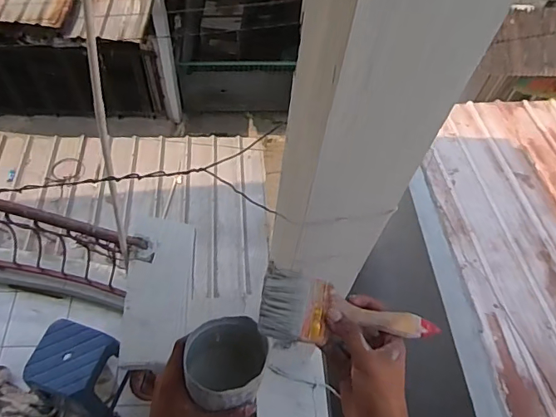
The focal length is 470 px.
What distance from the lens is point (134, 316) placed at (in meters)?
1.650

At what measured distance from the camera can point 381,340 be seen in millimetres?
498

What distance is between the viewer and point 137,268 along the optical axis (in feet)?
5.512

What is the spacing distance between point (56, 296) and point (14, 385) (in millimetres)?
454

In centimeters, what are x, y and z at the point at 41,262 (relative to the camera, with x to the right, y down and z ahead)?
(-126.9, 28.8, 250.6)

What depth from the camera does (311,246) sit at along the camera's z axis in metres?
0.720

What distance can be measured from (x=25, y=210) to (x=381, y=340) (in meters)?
1.661

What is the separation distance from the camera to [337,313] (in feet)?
1.555

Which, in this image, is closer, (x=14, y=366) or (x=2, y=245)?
(x=14, y=366)

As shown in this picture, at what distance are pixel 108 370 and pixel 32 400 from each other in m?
0.342

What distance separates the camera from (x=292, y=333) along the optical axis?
47.3cm

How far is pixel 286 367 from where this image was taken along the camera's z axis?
146.7cm

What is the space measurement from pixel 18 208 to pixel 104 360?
714mm

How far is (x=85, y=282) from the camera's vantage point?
252.0 centimetres

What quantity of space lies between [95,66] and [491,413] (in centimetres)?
247.3

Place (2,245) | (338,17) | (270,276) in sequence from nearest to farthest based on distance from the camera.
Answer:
1. (338,17)
2. (270,276)
3. (2,245)

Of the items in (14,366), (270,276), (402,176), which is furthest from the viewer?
(14,366)

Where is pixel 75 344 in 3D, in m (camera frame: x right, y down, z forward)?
(-0.880, 0.590, 2.024)

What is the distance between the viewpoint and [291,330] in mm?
474

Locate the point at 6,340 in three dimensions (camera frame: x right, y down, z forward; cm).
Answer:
(-139.6, 67.7, 239.5)

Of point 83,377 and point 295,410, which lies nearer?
point 295,410

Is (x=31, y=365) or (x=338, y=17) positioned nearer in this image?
(x=338, y=17)

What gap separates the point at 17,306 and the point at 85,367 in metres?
0.793
